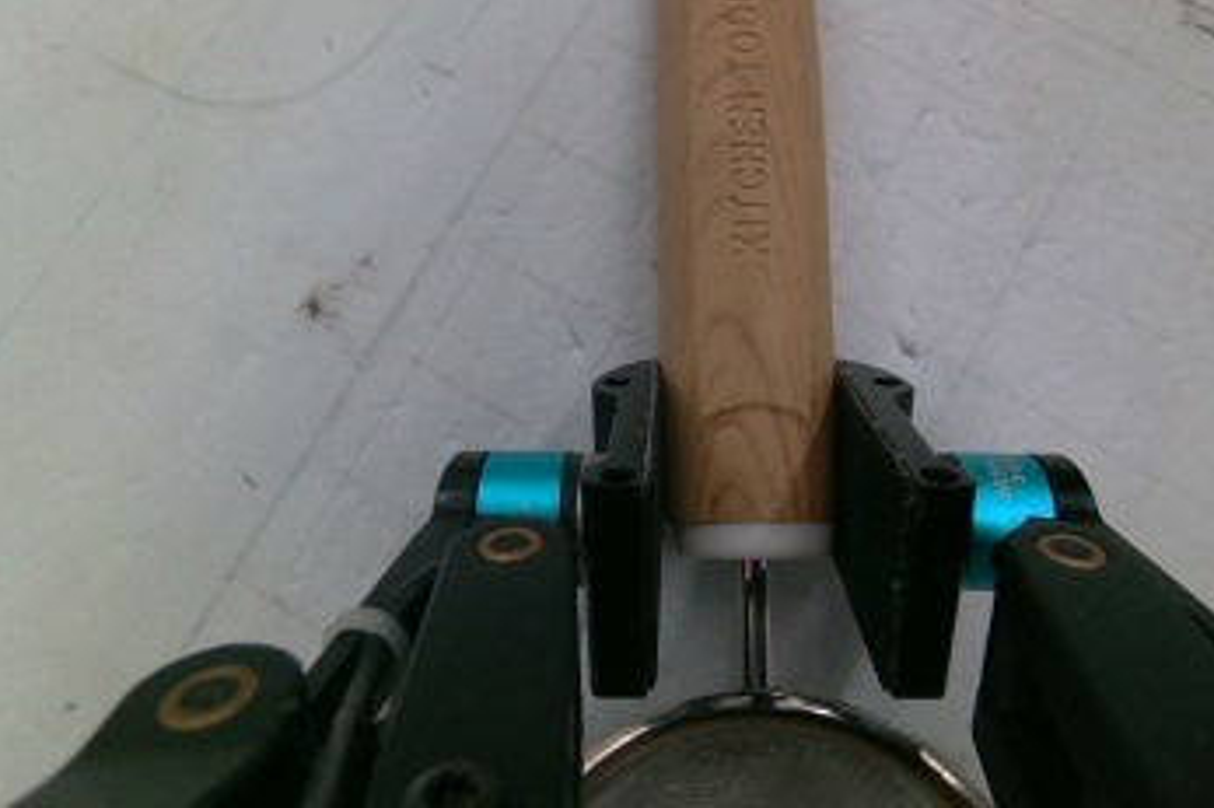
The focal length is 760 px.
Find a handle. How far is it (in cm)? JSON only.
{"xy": [739, 152], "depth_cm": 8.7}
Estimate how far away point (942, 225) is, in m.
0.12
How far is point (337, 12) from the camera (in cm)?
12.2
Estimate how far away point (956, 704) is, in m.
0.09
